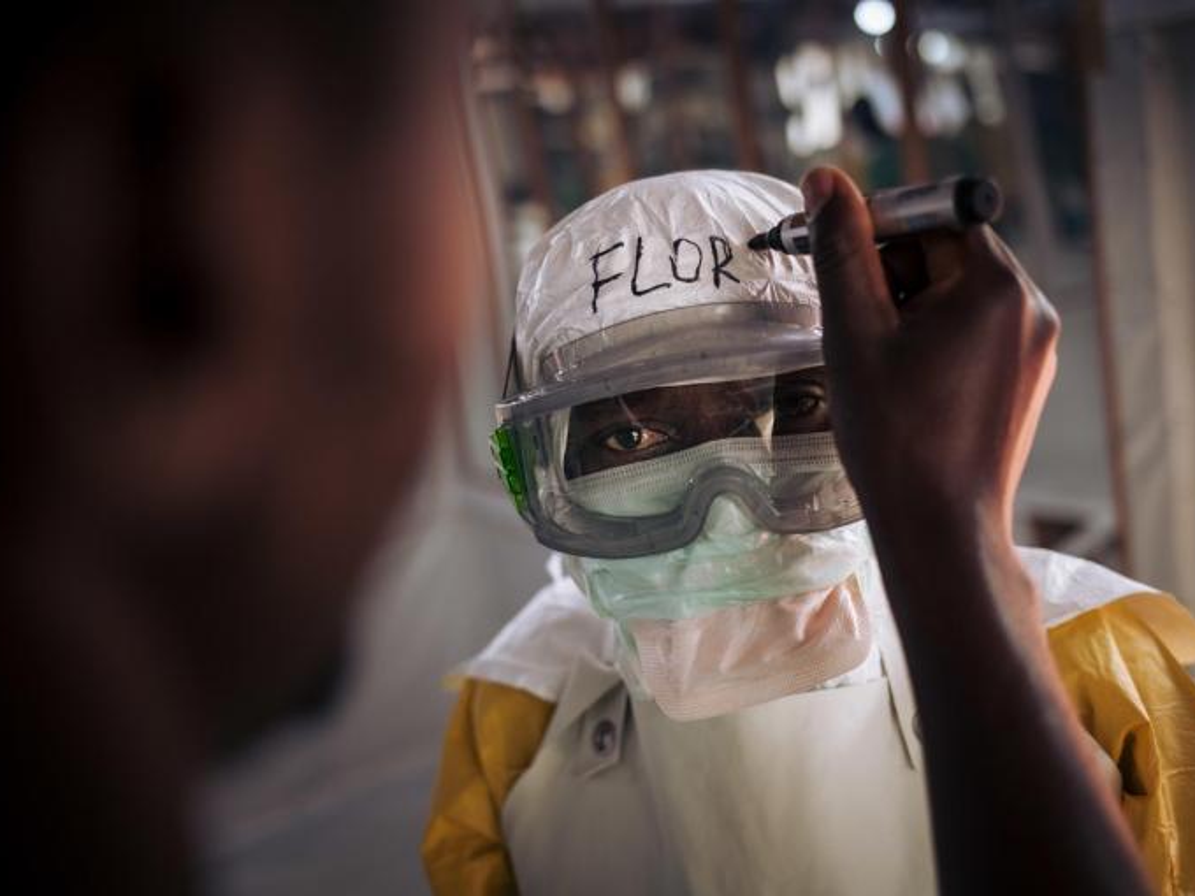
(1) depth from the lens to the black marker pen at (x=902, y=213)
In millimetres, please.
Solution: 573 millimetres.
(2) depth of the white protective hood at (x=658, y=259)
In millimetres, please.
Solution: 780 millimetres.
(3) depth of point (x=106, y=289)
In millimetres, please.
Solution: 365 millimetres.
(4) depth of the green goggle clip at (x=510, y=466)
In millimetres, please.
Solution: 801 millimetres.
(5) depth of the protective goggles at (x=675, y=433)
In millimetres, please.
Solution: 779 millimetres.
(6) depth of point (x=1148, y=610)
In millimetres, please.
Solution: 792 millimetres.
